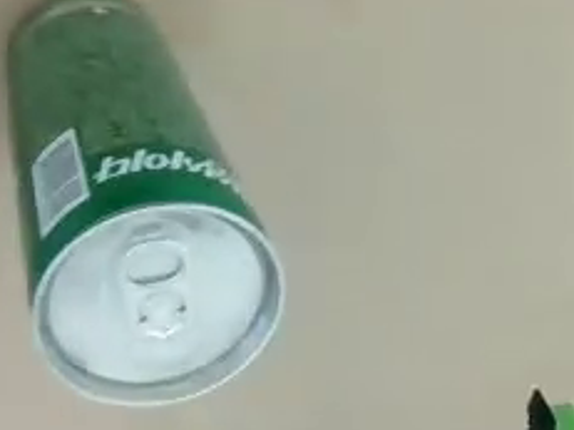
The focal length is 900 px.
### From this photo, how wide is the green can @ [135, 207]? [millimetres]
My estimate is 46mm.

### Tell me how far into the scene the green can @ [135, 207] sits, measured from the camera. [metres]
It's roughly 0.168m from the lens.

